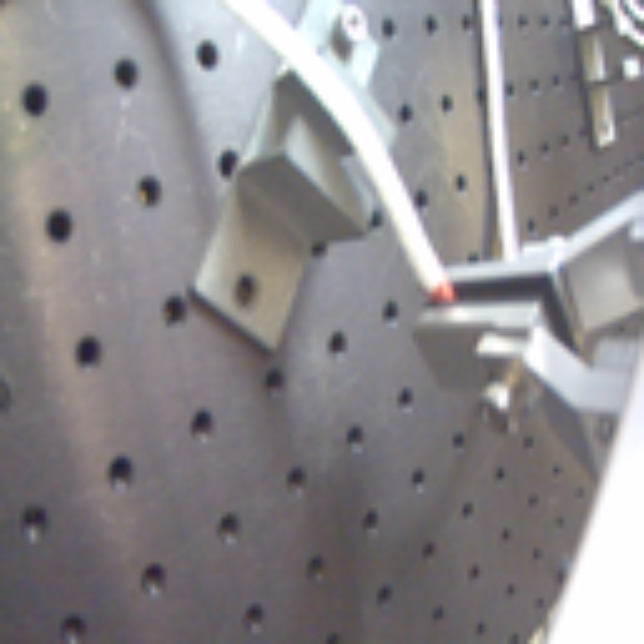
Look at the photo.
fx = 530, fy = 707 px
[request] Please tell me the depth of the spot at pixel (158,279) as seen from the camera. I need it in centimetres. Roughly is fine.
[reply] 13 centimetres
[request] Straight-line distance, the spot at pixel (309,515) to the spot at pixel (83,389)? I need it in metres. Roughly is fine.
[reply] 0.08 metres
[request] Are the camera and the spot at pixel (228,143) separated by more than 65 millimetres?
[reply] yes
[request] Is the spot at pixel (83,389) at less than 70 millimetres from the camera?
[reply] no
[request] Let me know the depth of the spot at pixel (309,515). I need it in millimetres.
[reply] 162 millimetres
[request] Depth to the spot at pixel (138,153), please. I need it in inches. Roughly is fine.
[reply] 5 inches
